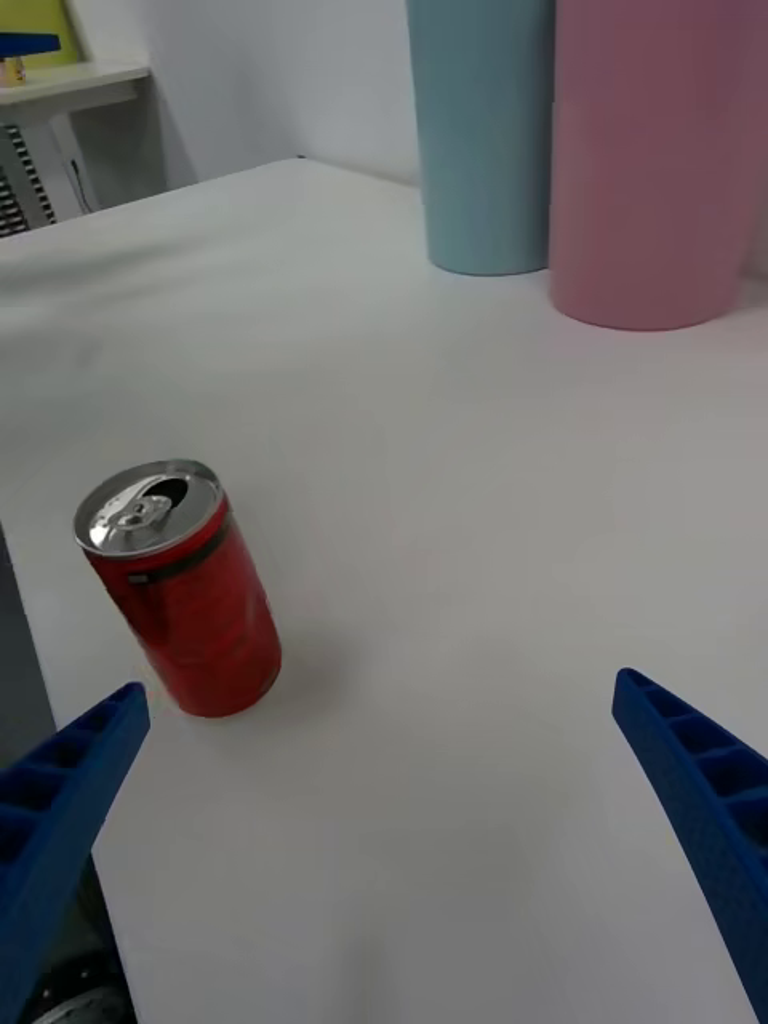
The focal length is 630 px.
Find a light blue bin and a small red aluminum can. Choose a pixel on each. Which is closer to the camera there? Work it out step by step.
Light blue bin: at (484, 130), depth ≈ 51.2 cm
Small red aluminum can: at (181, 591), depth ≈ 21.5 cm
Compare the depths: 21.5 < 51.2
Closer: small red aluminum can
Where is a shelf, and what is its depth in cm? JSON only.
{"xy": [66, 79], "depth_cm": 150.6}
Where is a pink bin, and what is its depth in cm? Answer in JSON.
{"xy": [660, 156], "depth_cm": 40.2}
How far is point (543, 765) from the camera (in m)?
0.23
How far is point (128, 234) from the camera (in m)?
0.84
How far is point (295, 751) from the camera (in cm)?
25.1
